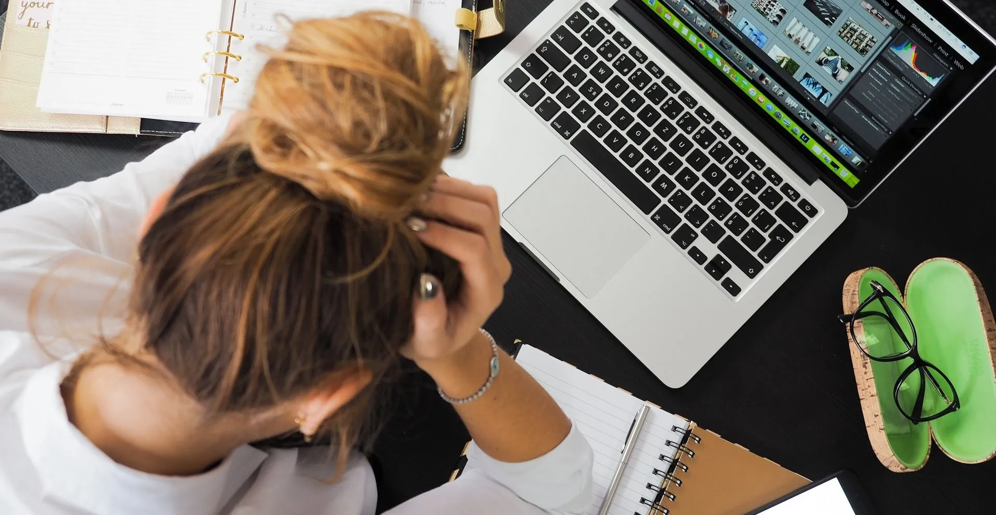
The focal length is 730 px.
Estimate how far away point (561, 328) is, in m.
0.629
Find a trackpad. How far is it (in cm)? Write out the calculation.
Pixel: (577, 226)
Edges: (530, 186), (622, 267)
Apparent size = √((622 − 530)² + (267 − 186)²) = 123 px
True size ≈ 10.6 cm
Distance = focal length × true size / apparent size = 730 × 10.6 / 123 = 62.9 cm
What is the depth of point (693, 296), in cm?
62.0
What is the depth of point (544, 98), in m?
0.649
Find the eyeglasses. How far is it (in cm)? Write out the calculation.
Pixel: (897, 347)
Edges: (865, 299), (940, 417)
Apparent size = √((940 − 865)² + (417 − 299)²) = 140 px
True size ≈ 11.6 cm
Distance = focal length × true size / apparent size = 730 × 11.6 / 140 = 60.5 cm
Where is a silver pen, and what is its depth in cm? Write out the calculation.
Pixel: (624, 456)
Edges: (602, 514), (646, 404)
Apparent size = √((646 − 602)² + (514 − 404)²) = 118 px
True size ≈ 9.5 cm
Distance = focal length × true size / apparent size = 730 × 9.5 / 118 = 58.8 cm
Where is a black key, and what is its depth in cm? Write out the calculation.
Pixel: (616, 172)
Edges: (576, 135), (654, 208)
Apparent size = √((654 − 576)² + (208 − 135)²) = 107 px
True size ≈ 9.4 cm
Distance = focal length × true size / apparent size = 730 × 9.4 / 107 = 64.1 cm
